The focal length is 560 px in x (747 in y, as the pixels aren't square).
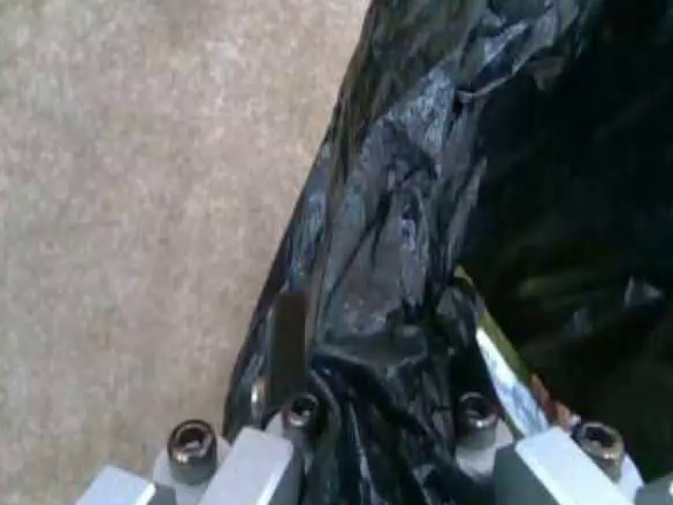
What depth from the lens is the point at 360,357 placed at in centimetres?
9.7

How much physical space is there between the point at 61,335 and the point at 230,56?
8.85 inches

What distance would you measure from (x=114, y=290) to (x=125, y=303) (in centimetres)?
1.1

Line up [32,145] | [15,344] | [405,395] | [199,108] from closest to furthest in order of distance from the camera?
1. [405,395]
2. [15,344]
3. [32,145]
4. [199,108]

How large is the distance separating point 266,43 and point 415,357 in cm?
44.0

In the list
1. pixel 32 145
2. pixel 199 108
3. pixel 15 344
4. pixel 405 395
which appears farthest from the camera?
pixel 199 108

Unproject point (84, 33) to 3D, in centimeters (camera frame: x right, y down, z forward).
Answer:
(-20.5, -13.3, 45.1)

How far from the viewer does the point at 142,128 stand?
44.0cm

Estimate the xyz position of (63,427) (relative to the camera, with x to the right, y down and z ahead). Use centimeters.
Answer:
(-17.8, 8.6, 35.6)

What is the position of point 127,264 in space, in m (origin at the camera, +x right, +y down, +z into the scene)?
(-0.153, 0.006, 0.403)

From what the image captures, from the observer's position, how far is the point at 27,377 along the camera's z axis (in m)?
0.36

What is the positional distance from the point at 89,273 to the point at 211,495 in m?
0.35

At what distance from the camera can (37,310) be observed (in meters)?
0.37

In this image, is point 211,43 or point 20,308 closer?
point 20,308

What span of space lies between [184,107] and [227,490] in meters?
0.41

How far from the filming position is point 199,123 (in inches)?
18.01

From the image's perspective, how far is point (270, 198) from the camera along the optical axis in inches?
17.91

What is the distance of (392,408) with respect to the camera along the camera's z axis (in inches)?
3.69

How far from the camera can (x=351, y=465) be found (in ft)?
0.31

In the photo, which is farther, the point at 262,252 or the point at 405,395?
the point at 262,252

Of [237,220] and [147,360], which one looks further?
[237,220]

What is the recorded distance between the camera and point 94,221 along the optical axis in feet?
1.33
